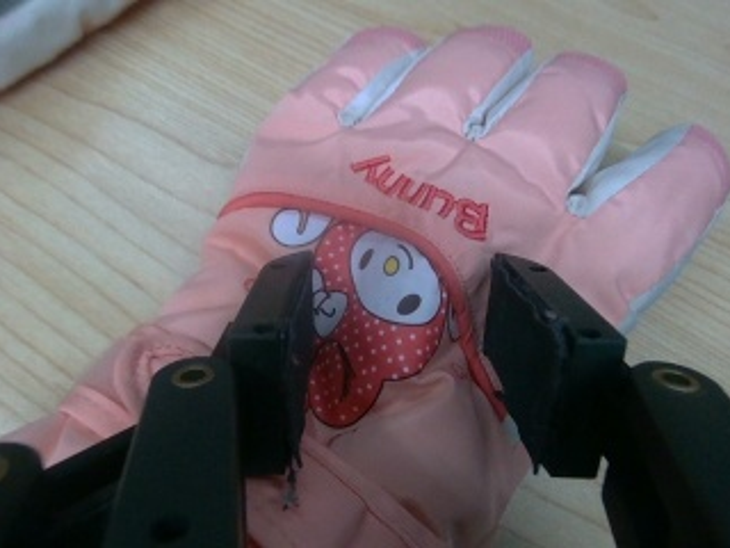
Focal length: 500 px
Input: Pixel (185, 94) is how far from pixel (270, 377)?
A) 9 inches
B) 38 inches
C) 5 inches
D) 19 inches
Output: C
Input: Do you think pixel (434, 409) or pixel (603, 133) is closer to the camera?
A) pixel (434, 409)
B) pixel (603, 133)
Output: A
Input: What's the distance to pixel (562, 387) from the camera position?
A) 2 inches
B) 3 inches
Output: B
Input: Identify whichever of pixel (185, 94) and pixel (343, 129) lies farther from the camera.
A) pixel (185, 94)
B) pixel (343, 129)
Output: A
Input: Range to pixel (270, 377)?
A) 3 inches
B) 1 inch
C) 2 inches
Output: A
